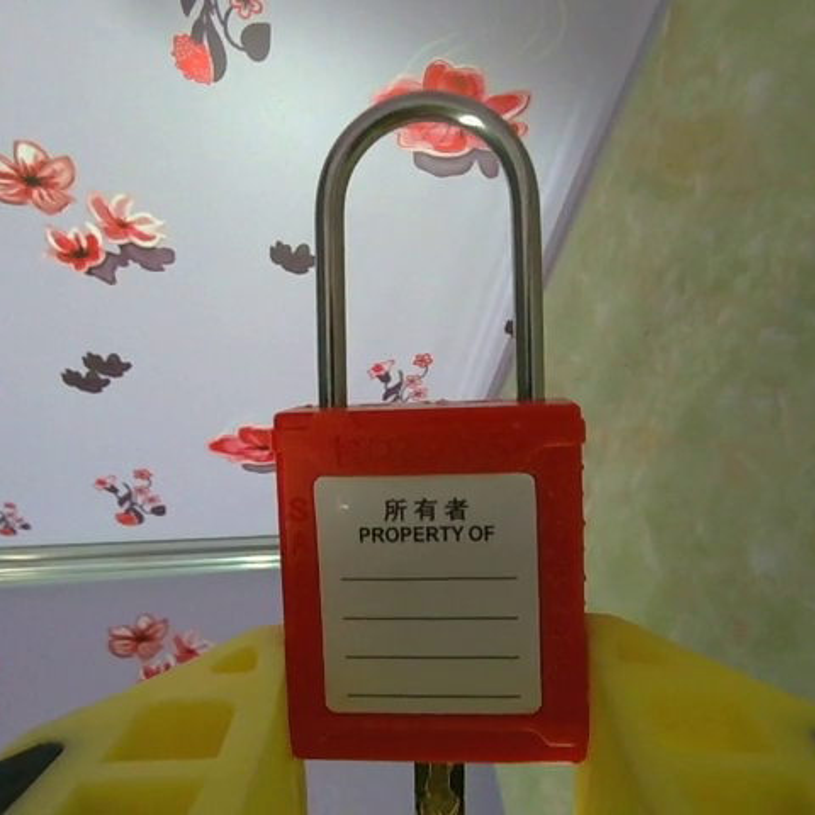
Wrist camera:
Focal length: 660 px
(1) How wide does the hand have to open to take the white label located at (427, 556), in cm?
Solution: Approximately 2.6 centimeters.
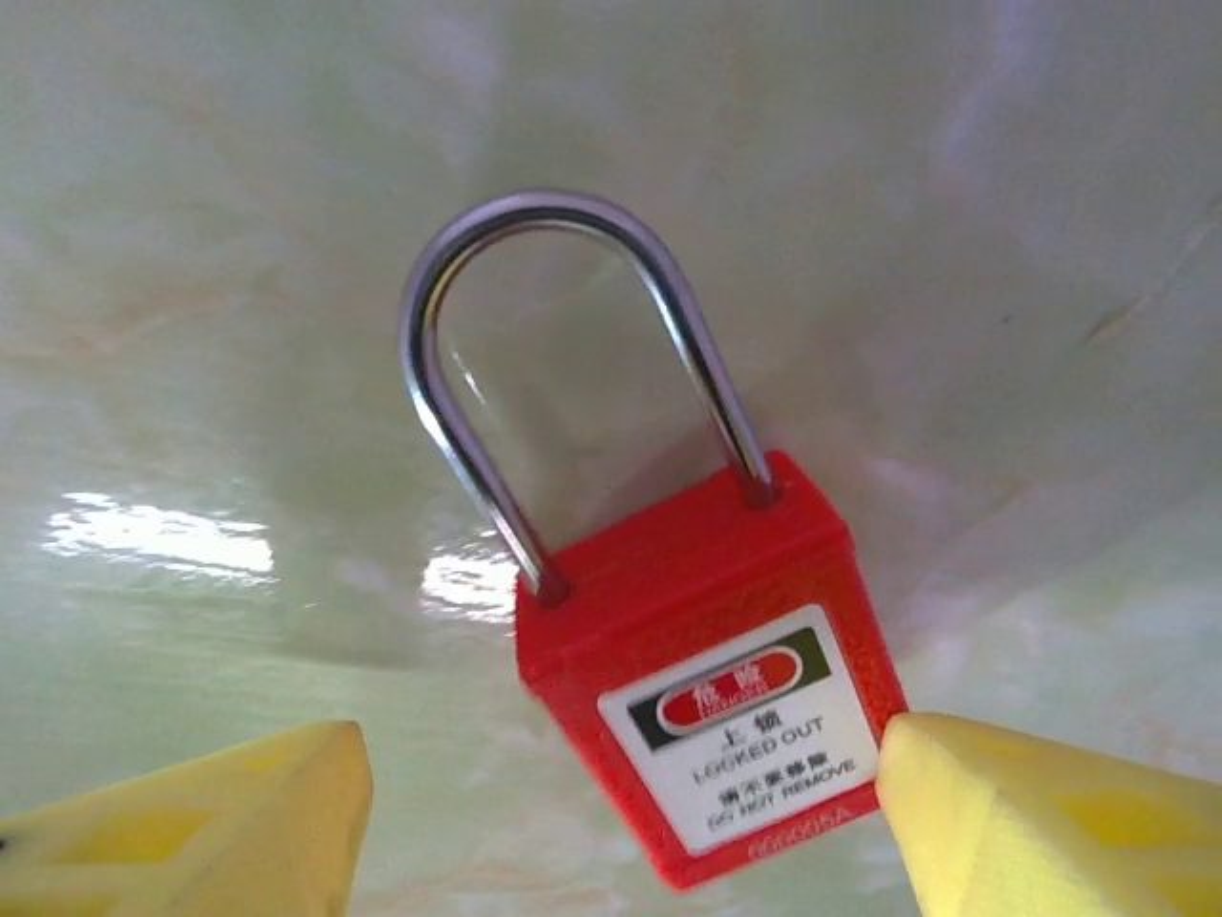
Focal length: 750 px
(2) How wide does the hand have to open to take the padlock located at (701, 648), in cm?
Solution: Approximately 3.5 centimeters.
